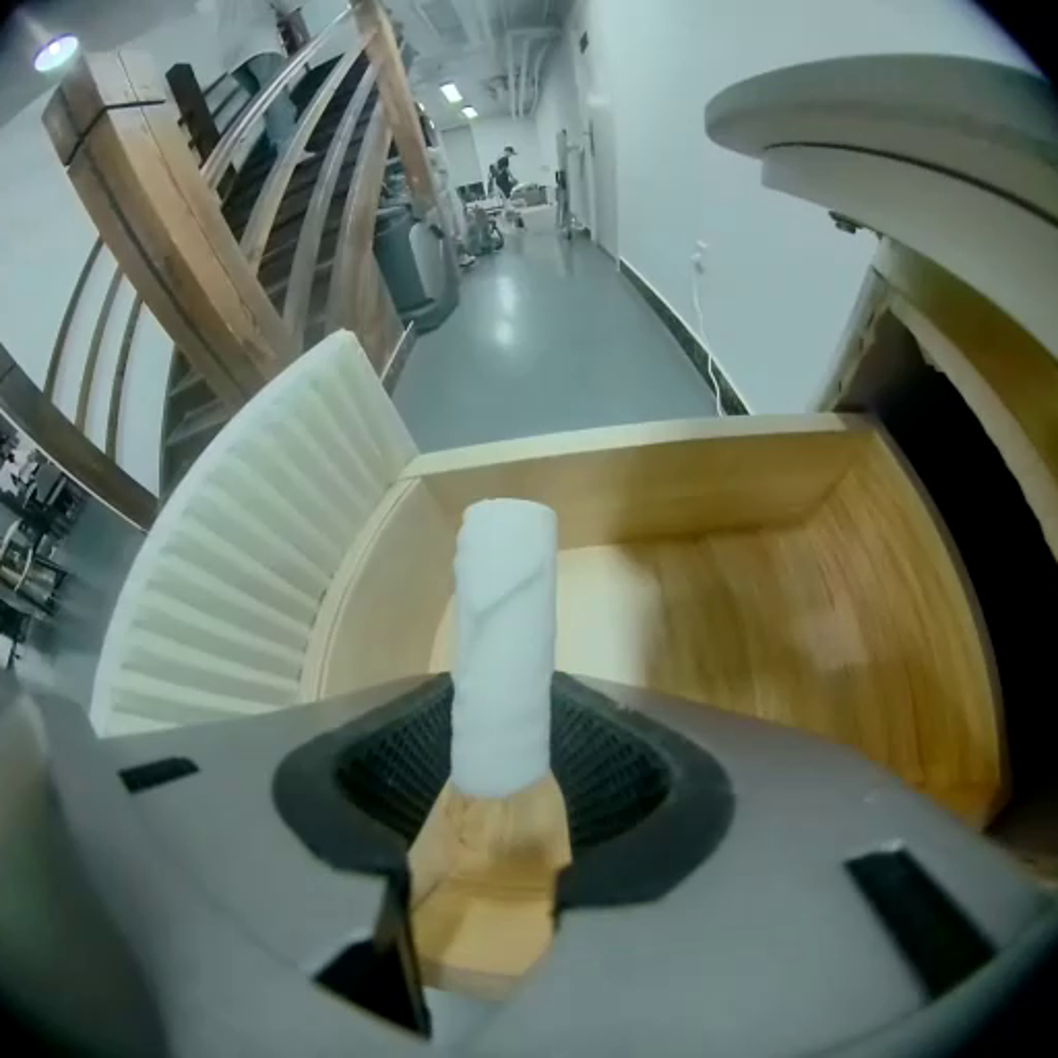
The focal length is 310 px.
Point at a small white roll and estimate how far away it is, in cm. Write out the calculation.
Position in the image: (507, 538)
Edges: (457, 647), (554, 650)
Size in pixels = sqrt((554 - 457)**2 + (650 - 647)**2) = 97 px
Physical size ~ 3.2 cm
Depth = focal length * physical size / size in pixels = 310 * 3.2 / 97 = 10.2 cm
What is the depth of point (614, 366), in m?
1.156
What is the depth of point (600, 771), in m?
0.072
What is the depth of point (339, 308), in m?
0.905
